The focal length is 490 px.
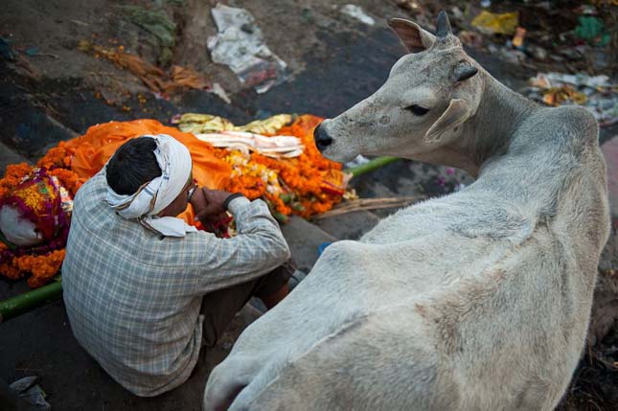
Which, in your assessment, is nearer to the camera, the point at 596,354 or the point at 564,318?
the point at 564,318

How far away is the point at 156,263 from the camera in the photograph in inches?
85.4

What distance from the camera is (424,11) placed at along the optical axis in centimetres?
943

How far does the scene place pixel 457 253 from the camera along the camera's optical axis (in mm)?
1910

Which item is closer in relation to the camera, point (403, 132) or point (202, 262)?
point (202, 262)

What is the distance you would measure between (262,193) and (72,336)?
185 cm

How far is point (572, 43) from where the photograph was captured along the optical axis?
362 inches

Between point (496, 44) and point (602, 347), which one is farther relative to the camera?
point (496, 44)

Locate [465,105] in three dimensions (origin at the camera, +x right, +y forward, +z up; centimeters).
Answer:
(86, 269, 55)

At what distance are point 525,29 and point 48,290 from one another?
9589 mm

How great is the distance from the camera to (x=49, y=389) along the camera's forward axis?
2.65 m

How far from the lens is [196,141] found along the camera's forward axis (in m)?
4.18

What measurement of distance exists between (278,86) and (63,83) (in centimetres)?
286

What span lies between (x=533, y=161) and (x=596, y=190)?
0.34 meters

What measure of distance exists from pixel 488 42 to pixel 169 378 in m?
8.56

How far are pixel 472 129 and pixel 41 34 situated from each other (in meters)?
5.30

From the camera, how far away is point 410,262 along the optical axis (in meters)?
1.87

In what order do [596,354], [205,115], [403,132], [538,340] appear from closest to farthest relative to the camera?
1. [538,340]
2. [403,132]
3. [596,354]
4. [205,115]

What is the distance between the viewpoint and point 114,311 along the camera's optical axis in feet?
7.30

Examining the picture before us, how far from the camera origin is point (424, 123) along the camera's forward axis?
3.01 meters

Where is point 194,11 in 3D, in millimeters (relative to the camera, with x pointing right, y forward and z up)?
(-1749, 7512, 2984)

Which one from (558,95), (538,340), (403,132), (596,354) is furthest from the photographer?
(558,95)

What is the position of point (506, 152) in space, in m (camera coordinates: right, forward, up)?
(1.22, 3.04, 0.33)
